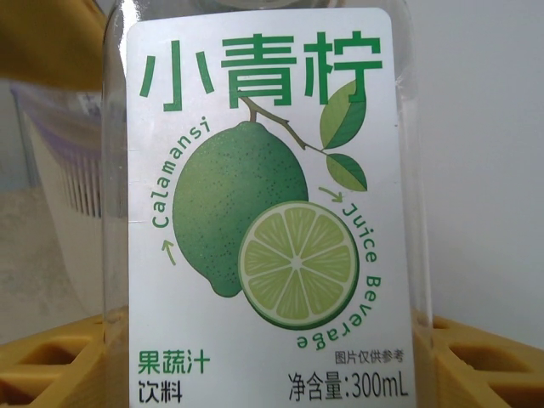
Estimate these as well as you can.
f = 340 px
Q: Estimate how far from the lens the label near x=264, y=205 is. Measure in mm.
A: About 62 mm.
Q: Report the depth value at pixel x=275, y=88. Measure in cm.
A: About 6.3 cm.
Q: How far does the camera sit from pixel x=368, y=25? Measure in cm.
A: About 6.4 cm.
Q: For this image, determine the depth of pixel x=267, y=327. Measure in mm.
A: About 60 mm.
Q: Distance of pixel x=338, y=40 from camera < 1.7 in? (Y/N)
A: N.
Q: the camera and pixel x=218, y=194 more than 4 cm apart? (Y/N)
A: Y.
